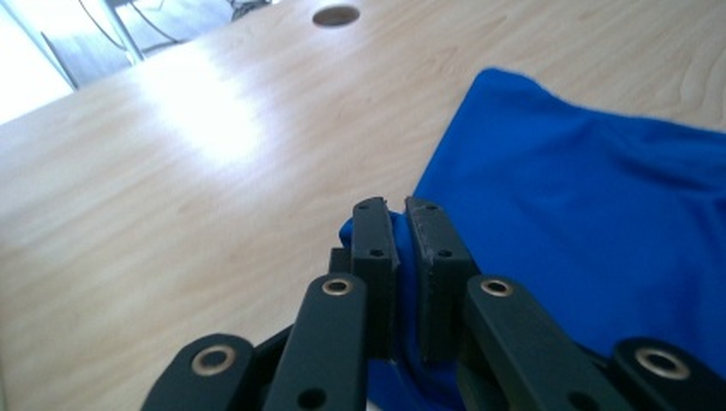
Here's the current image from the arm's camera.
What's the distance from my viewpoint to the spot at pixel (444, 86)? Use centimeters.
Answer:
28.3
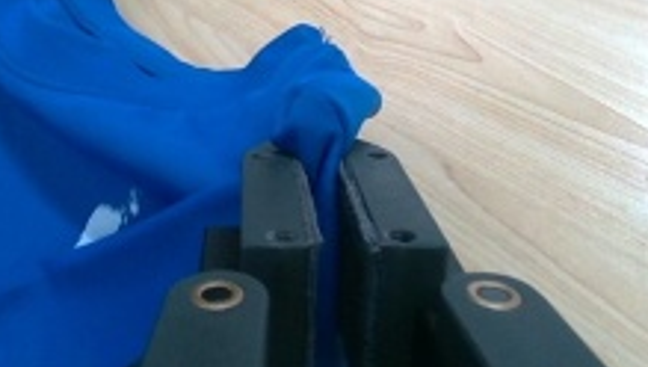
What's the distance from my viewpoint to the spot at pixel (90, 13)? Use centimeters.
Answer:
20.7
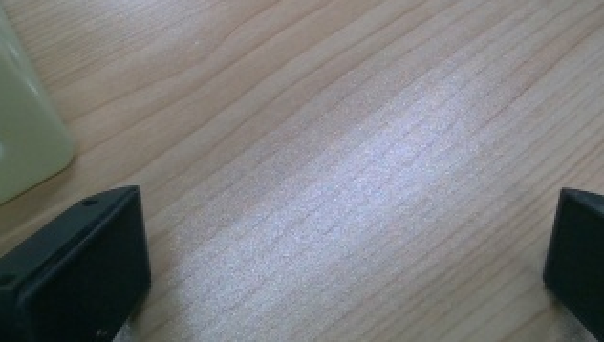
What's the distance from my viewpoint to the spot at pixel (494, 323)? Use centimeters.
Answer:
9.1
